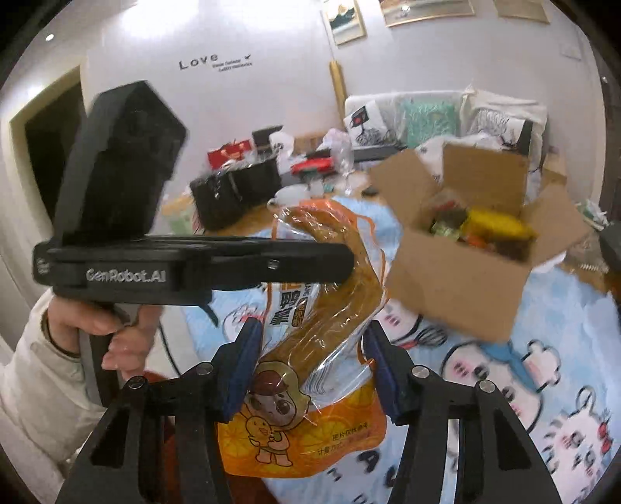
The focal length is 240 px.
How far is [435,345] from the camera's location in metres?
0.233

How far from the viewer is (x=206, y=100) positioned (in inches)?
55.74

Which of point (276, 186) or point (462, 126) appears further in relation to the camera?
point (462, 126)

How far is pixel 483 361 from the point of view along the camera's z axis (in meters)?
0.196

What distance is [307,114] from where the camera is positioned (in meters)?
1.920

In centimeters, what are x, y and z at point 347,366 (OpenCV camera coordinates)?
(1.8, 4.9, 10.6)

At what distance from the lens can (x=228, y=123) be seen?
1593 mm

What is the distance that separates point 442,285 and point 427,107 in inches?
64.86

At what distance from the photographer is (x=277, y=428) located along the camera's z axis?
9.4cm

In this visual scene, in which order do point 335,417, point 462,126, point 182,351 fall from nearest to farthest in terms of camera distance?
point 335,417
point 182,351
point 462,126

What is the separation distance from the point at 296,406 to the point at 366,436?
0.140ft

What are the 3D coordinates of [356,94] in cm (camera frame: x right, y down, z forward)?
(45.1, -165.4, 185.8)

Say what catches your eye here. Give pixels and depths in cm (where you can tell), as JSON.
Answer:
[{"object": "blue cartoon tablecloth", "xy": [543, 349]}, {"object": "open cardboard box", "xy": [466, 279], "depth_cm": 17.5}, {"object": "white mug", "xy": [291, 194], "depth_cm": 54.4}, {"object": "wine glass", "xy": [347, 171]}]

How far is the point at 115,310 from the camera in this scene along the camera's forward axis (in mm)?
104

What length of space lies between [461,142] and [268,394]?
0.502 meters

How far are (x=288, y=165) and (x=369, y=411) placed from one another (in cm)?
168.9

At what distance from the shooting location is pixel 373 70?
1.548m

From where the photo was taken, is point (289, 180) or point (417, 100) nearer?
point (289, 180)
